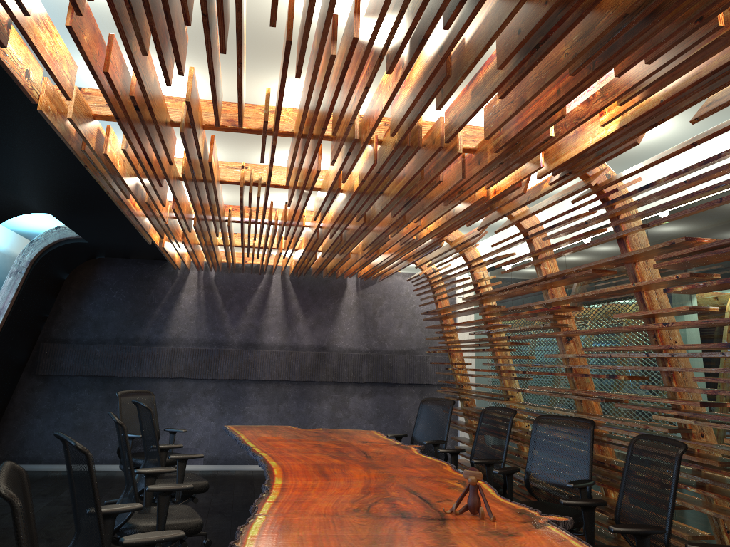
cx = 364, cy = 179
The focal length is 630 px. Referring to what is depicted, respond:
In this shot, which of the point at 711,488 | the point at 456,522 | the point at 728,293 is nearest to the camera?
the point at 456,522

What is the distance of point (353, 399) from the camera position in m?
9.89

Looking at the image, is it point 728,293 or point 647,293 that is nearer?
point 647,293

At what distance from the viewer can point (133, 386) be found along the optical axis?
9371mm

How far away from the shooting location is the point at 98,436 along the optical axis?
910cm

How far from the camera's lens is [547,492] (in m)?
5.02

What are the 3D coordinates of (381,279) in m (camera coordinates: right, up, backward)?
(0.26, -1.64, -10.25)

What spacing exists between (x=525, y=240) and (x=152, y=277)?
254 inches

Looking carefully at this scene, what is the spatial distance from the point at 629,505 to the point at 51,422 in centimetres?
820

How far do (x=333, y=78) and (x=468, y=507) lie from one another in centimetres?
246

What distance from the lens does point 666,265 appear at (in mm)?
3828

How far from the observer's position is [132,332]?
31.4 feet

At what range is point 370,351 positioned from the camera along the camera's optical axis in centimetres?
1015

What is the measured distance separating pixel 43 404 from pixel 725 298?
8899mm

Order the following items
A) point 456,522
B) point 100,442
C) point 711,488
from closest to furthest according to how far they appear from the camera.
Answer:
point 456,522 < point 711,488 < point 100,442

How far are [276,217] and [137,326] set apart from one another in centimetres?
440

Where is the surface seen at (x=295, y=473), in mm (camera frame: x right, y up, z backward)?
(-505, -2135, -4545)

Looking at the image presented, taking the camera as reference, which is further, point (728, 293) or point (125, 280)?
point (125, 280)

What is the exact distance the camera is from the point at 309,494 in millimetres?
3836

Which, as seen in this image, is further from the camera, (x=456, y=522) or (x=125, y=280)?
(x=125, y=280)

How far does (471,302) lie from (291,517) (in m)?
4.18

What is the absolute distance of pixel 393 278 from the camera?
10.5 meters

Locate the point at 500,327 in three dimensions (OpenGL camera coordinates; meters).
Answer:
(1.48, -1.62, -6.84)
